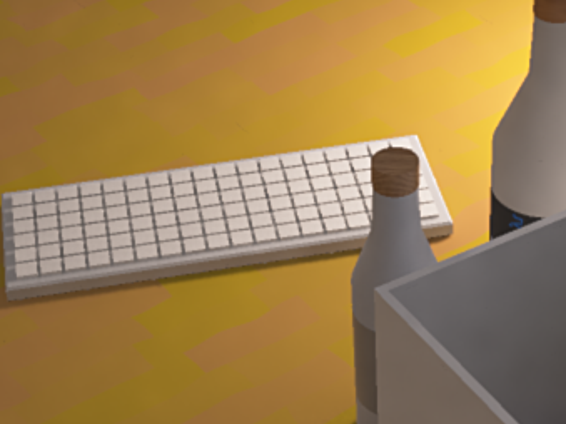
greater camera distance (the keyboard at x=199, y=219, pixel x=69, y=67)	pixel x=69, y=67
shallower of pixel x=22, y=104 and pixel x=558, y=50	pixel x=558, y=50
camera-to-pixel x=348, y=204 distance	1.28 metres
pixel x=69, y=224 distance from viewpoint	1.28 metres
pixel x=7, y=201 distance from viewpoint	1.32 metres
